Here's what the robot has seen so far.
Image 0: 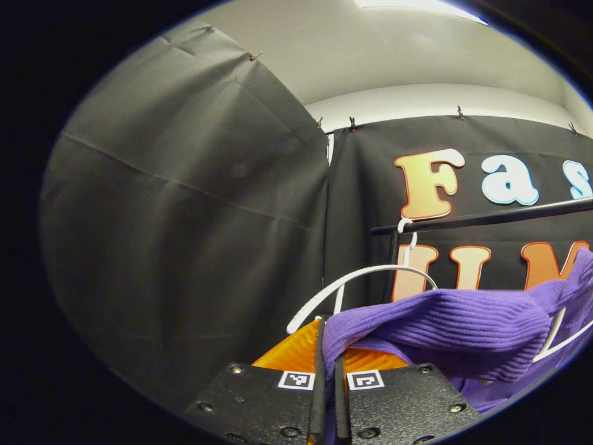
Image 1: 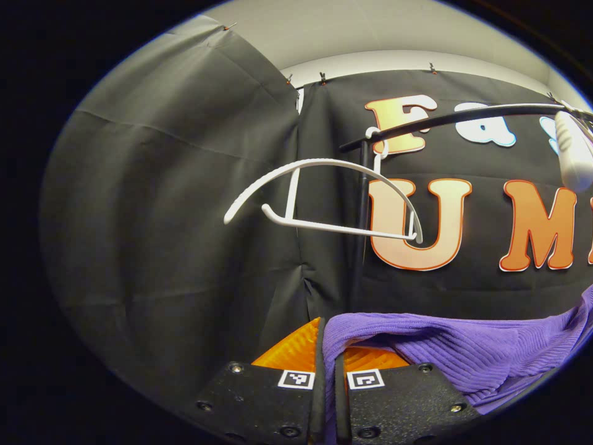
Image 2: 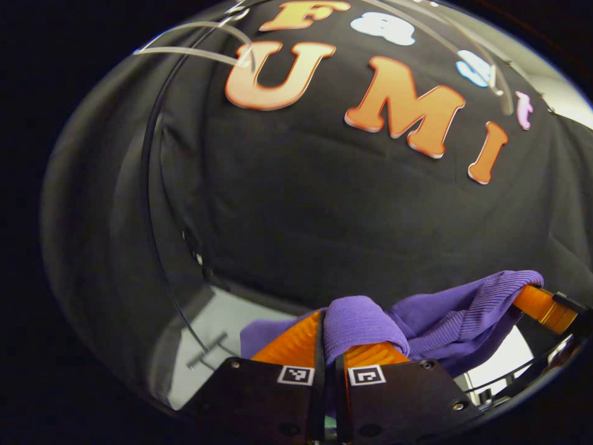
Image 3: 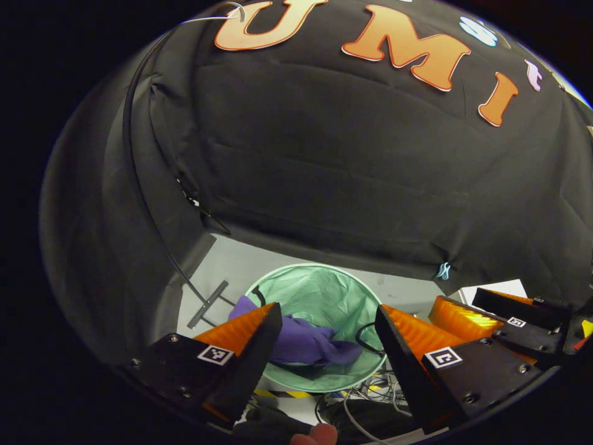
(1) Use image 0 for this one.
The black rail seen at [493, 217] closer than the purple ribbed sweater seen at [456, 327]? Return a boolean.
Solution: false
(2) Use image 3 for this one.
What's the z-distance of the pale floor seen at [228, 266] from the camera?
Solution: 95.7 cm
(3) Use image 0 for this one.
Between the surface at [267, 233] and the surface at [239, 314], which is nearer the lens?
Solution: the surface at [239, 314]
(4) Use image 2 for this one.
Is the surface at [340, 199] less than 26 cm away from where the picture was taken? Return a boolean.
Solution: false
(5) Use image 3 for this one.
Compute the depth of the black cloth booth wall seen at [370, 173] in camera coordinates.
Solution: 58.7 cm
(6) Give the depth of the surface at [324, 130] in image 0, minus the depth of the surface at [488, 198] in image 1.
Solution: 70.7 cm
